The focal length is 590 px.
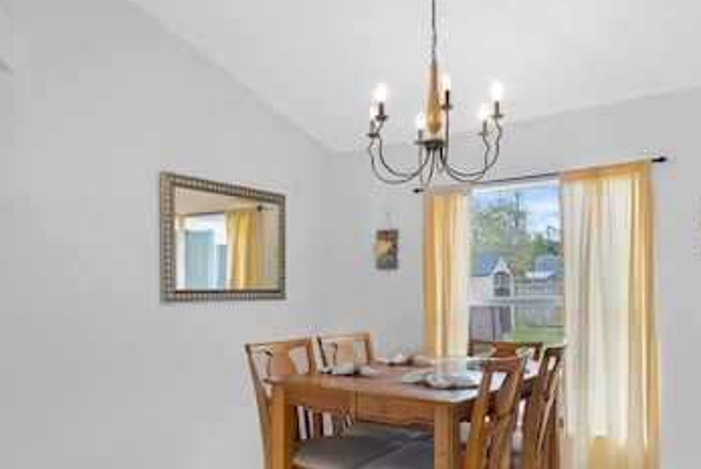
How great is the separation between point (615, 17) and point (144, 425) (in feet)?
10.3

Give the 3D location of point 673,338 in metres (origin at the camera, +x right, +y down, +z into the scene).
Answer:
(1.74, 0.57, 3.11)

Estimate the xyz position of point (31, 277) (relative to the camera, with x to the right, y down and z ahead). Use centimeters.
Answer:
(-148, 21, 272)

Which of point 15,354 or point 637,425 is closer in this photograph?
point 15,354

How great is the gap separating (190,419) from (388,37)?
2.43 m

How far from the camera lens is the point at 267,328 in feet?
13.0

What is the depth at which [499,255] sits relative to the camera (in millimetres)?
3960

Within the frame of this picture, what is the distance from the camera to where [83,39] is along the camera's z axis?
9.96ft

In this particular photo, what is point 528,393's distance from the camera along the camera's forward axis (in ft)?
8.16

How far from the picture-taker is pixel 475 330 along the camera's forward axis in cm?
400

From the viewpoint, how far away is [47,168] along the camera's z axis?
2.84m

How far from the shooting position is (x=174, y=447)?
3285 mm

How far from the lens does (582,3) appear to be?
8.92ft

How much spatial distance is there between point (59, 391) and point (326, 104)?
2.36 meters

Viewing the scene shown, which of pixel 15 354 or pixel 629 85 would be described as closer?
pixel 15 354

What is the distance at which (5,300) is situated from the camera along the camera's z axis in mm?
2613

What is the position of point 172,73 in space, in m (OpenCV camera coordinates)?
(-1.02, -0.90, 3.46)

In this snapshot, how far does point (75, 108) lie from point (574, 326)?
2.95 metres

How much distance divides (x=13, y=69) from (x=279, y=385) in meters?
1.85

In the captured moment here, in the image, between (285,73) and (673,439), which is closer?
(673,439)

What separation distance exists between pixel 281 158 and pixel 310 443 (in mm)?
2199

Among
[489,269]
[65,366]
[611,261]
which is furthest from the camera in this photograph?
[489,269]

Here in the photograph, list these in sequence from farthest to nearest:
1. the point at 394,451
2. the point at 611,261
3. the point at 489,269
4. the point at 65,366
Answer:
the point at 489,269 > the point at 611,261 > the point at 65,366 > the point at 394,451
